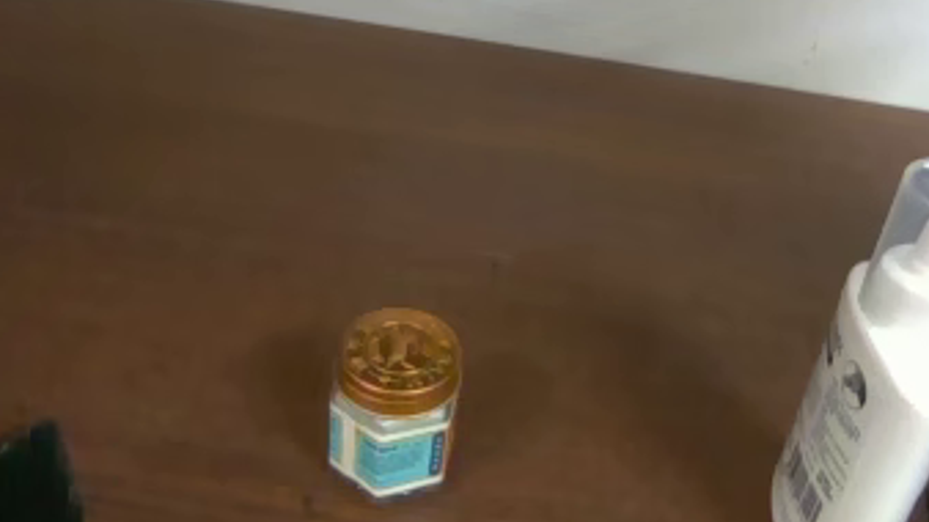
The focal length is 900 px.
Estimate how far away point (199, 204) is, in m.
0.428
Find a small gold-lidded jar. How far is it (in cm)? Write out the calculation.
Location: (394, 394)
Edges: (380, 496), (408, 309)
Size in the image = sqrt((408 - 380)^2 + (496 - 309)^2) = 189 px
Physical size ≈ 6.0 cm
Depth = focal length * physical size / size in the image = 900 * 6.0 / 189 = 28.6 cm
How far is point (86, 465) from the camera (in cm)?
29.0
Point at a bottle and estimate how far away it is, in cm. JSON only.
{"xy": [889, 388], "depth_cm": 23.1}
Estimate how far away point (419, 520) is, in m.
0.287
